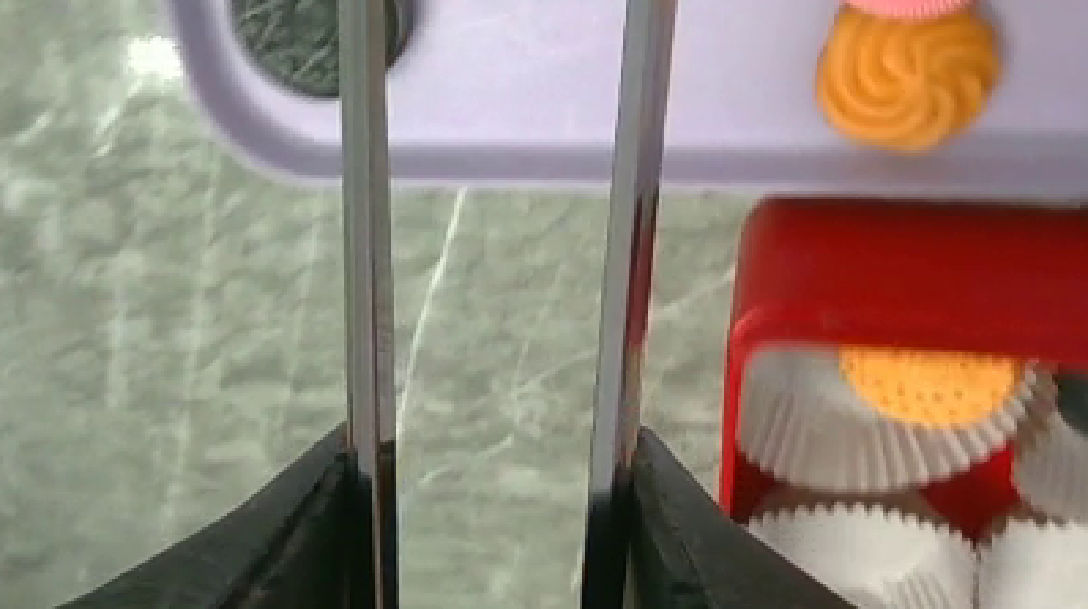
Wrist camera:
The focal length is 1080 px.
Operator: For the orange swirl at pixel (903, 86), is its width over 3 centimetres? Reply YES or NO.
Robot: YES
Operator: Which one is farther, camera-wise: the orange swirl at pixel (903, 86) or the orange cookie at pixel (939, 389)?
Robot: The orange cookie
